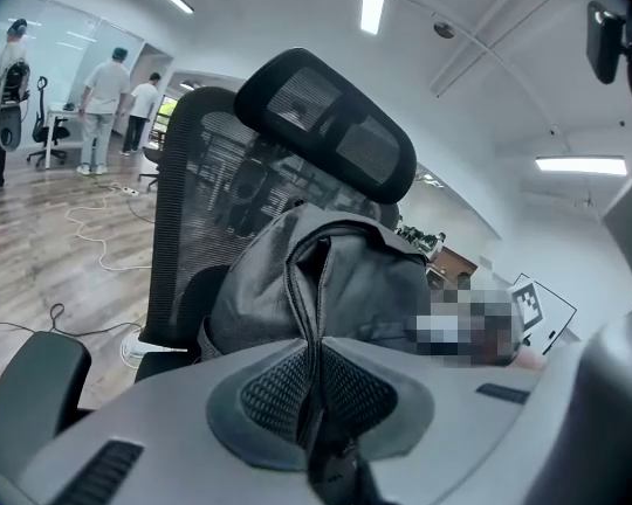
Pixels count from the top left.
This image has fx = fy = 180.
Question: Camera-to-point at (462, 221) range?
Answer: Along the camera's viewing axis, the point at (462, 221) is 124.7 inches out.

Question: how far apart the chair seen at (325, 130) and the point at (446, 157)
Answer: The point at (446, 157) lies at a distance from the chair seen at (325, 130) of about 119.0 inches.

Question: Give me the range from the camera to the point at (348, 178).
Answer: In this image, the depth of the point at (348, 178) is roughly 13.5 inches.

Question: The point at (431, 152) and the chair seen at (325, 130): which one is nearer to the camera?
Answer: From the camera's viewpoint, the closer of the point at (431, 152) and the chair seen at (325, 130) is the chair seen at (325, 130).

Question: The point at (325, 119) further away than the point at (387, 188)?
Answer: Nope.

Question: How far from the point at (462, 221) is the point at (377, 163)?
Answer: The distance from the point at (377, 163) to the point at (462, 221) is 164.8 inches.

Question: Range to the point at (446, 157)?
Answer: The distance between the lens and the point at (446, 157) is 85.8 inches.

